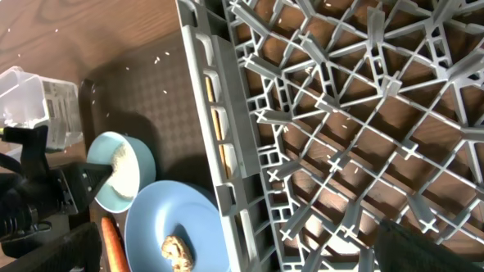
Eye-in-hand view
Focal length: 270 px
**Question:** Along the approach axis only, how far from the fingertips to the light blue cup seen at column 110, row 139, in inches? Leave out the unit.
**Answer:** 12.5

**Question:** find the forward offset of the large blue plate seen at column 172, row 210 from the fingertips along the gripper's pointing direction
Measure in inches. Leave out the unit.
**Answer:** 9.7

**Question:** Sideways, where's the large blue plate seen at column 172, row 210 compared to the fingertips, in inches?
**Answer:** 4.0 to the left

**Question:** How far to the left or right of where the gripper is pointing is the light blue cup seen at column 110, row 139, in inches?
**Answer:** 8.3 to the left

